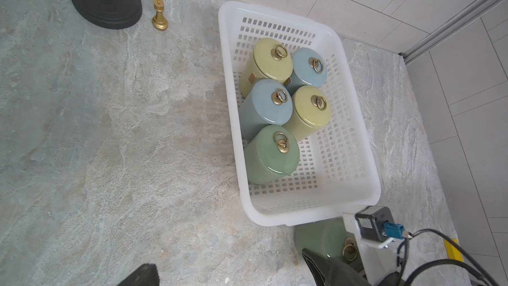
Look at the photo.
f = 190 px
<question>State the lateral offset of the basket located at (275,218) with respect to the gripper tips. Tell me briefly.</question>
<answer>Around 3.9 cm right.</answer>
<question>Quick one: fingertip distance to the canister? Tell me briefly.</question>
<answer>Roughly 23.7 cm.</answer>
<question>Is the gripper going to be short of the basket even after moving 27 cm in the direction it points? (yes/no)</question>
<answer>no</answer>
